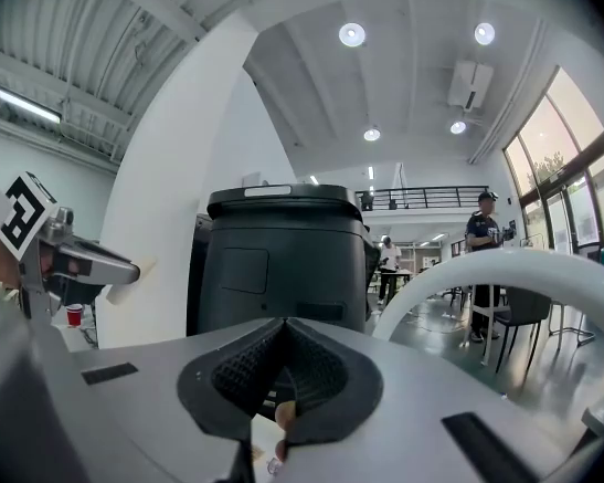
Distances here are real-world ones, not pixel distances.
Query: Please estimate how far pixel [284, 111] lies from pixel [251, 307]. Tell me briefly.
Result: Pixel [284, 111] and pixel [251, 307] are 646 cm apart.
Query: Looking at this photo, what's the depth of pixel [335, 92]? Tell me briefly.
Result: Pixel [335, 92] lies at roughly 414 cm from the camera.
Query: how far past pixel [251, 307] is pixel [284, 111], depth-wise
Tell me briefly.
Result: Relative to pixel [251, 307], pixel [284, 111] is further back by 442 cm.
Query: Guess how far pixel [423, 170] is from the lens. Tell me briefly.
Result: Pixel [423, 170] has a depth from the camera of 498 cm.
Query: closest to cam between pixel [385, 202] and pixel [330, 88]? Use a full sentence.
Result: Between pixel [385, 202] and pixel [330, 88], the one more in the foreground is pixel [330, 88].
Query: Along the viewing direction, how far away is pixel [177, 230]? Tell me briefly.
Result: The range from the camera to pixel [177, 230] is 41 cm.
